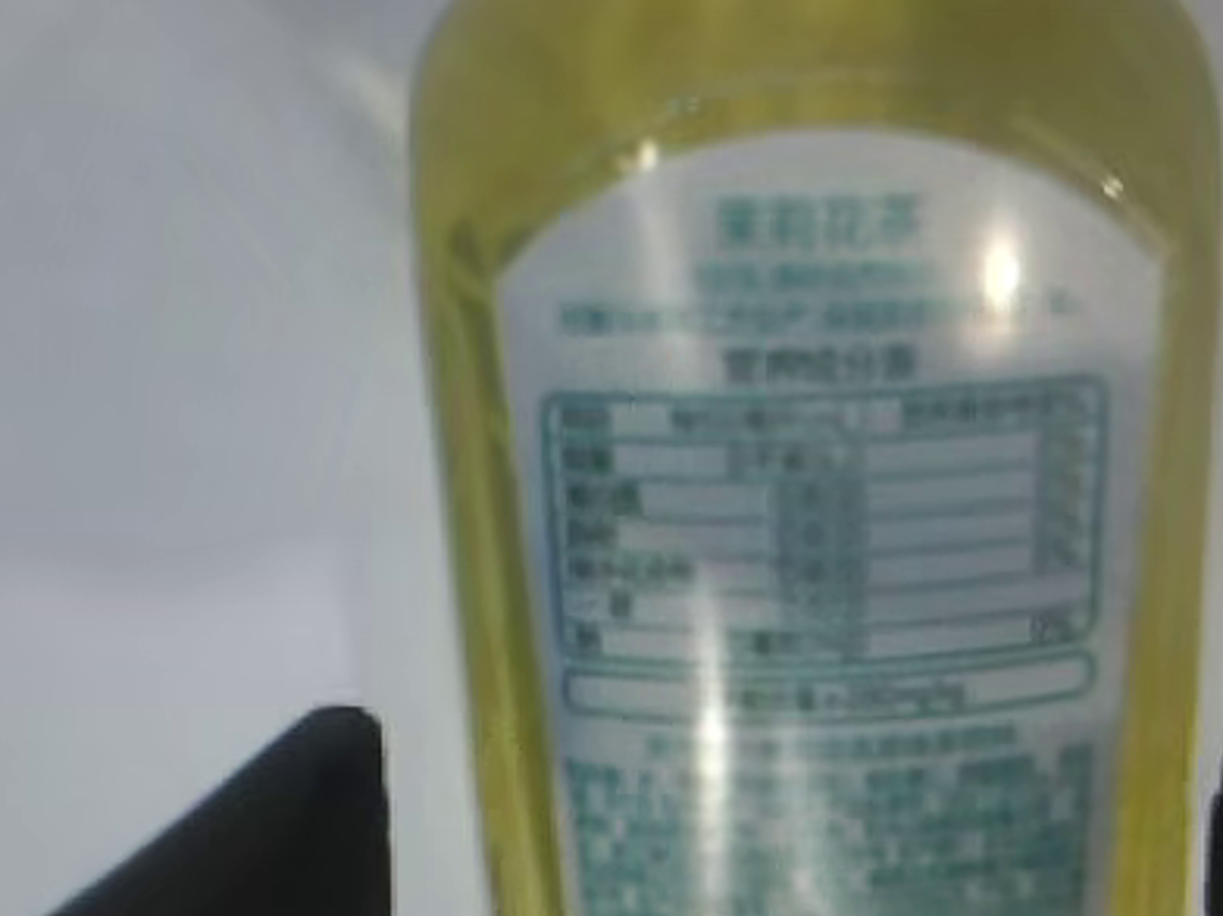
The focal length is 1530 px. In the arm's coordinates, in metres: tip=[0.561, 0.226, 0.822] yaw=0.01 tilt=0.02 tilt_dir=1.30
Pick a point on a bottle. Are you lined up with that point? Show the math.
Bottle: at (817, 120)
Where the gripper would land: (808, 860)
Gap right in the picture ≈ 0.000 m
Gap up in the picture ≈ 0.058 m
Picture right, in the arm's axes = (cos(yaw), sin(yaw)) = (cos(0.01), sin(0.01)) = (1.000, 0.010)
Picture up, in the arm's axes = (-sin(yaw), cos(yaw)) = (-0.010, 1.000)
Move = gap right × picture right + gap up × picture up = 0.000 × (1.000, 0.010) + 0.058 × (-0.010, 1.000) = (-0.001, 0.058) m
Target = tip + move = (0.561, 0.226) + (-0.001, 0.058) = (0.560, 0.284) m
Length of the move = √((-0.001)² + 0.058²) = 0.058 m
Lined up (within 0.02 m)? 0.058 ≥ 0.02, so no
